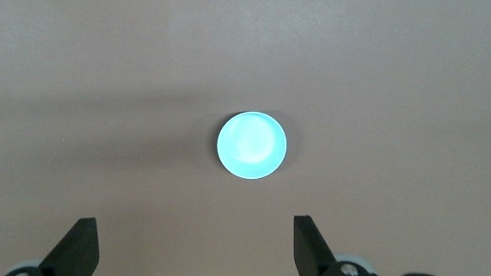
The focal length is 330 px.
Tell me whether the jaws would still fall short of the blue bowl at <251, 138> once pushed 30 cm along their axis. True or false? true
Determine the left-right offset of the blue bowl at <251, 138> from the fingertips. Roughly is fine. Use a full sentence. The horizontal offset in the image from the tool tip to the blue bowl at <251, 138> is 8 cm to the right.
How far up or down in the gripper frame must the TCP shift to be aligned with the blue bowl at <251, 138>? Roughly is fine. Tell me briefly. It's 6 cm down.
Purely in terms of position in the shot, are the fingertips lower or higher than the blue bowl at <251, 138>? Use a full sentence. The fingertips are lower in the shot.
